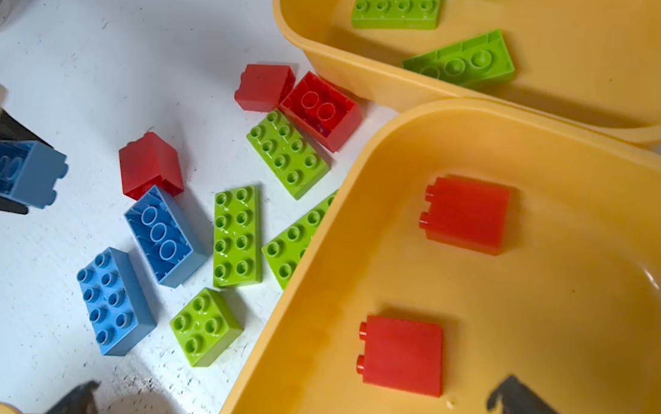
The depth of the red tray @ column 631, row 381 is 20.6 centimetres.
From the camera, the spot at pixel column 64, row 55 is more distant than the spot at pixel column 119, row 127 by 5.8 centimetres.
The distance from the camera to the spot at pixel column 169, row 377 minus the distance to the spot at pixel column 509, row 352 comes out to 4.7 centimetres.
The camera sees the spot at pixel column 137, row 32 at a depth of 38.8 centimetres.
